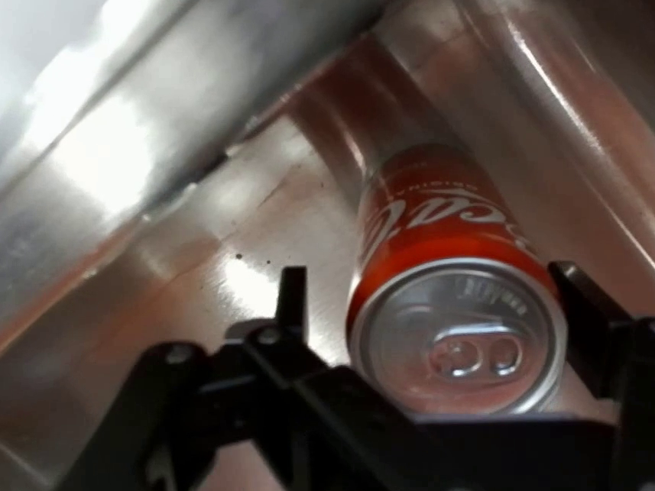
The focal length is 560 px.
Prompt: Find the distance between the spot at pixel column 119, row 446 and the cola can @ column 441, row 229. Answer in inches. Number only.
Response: 3.5

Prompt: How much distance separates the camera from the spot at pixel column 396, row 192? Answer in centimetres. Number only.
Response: 18.4

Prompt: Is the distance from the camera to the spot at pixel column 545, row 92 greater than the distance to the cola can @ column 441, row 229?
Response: Yes

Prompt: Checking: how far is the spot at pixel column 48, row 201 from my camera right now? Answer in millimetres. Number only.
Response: 120

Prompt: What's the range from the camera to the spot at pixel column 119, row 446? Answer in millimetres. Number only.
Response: 90

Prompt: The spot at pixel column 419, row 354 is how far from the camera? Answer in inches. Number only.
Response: 5.6

